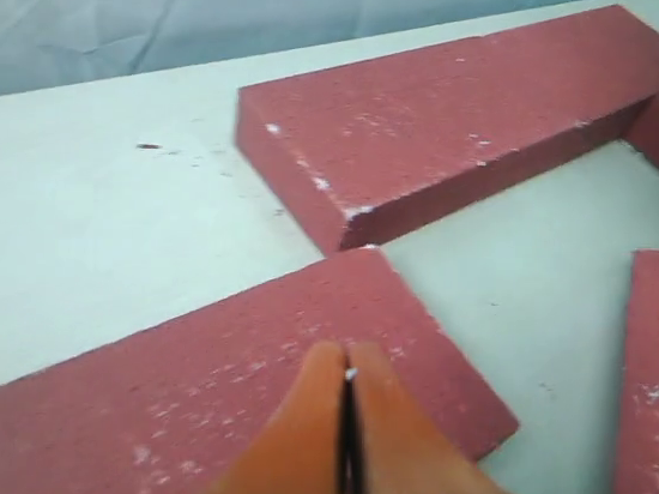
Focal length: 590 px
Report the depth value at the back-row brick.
41.8 centimetres.
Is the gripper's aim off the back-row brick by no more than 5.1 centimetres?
no
